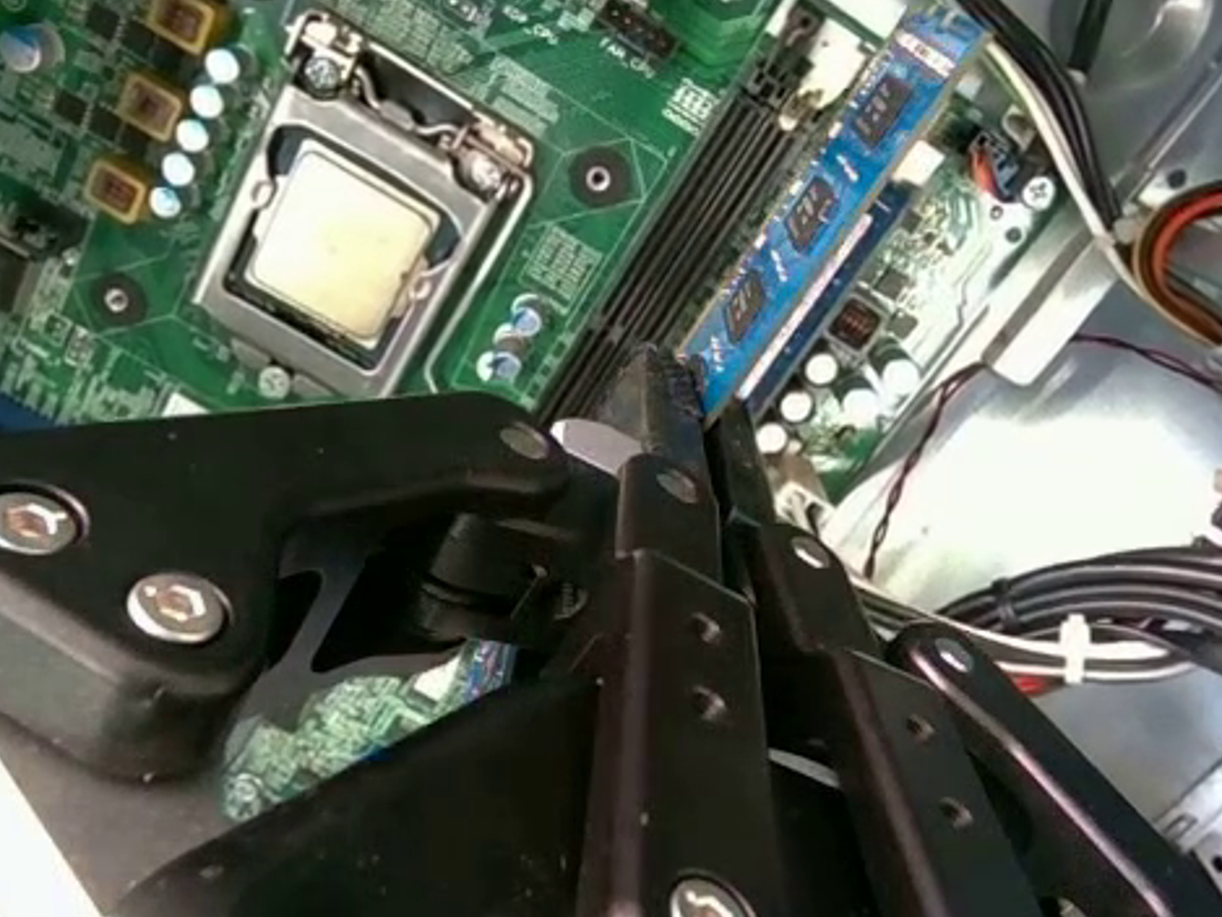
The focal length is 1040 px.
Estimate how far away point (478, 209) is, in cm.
20.2
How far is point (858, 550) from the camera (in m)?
0.244
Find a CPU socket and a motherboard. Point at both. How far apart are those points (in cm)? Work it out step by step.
CPU socket: at (381, 194), depth ≈ 20.1 cm
Motherboard: at (121, 147), depth ≈ 20.5 cm
Offset across the image ≈ 5.4 cm
Depth offset = 20.5 - 20.1 = 0.4 cm
Total distance = sqrt(offset across the image^2 + depth offset^2) = sqrt(5.4^2 + 0.4^2) = 5.4 cm
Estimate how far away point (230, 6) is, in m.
0.192
